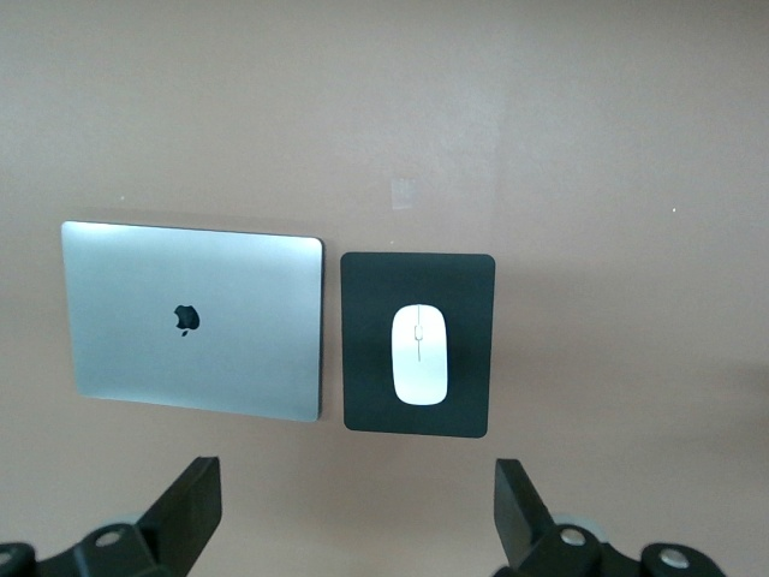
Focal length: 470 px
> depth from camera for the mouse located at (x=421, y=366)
0.502 m
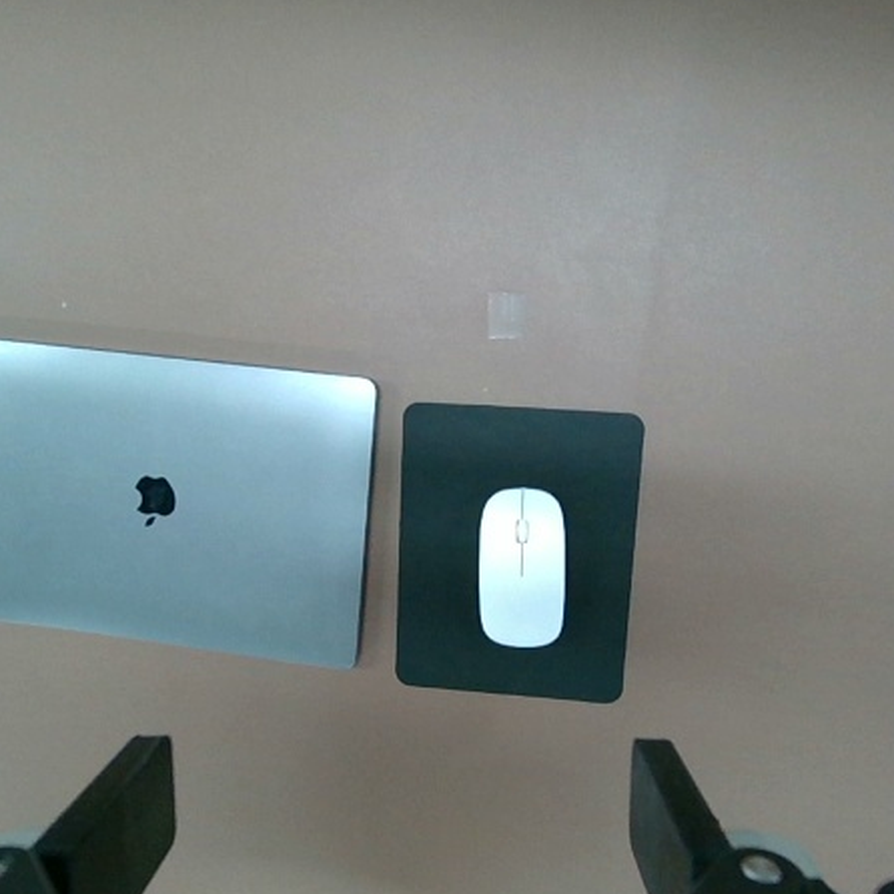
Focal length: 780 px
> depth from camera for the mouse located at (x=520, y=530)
0.532 m
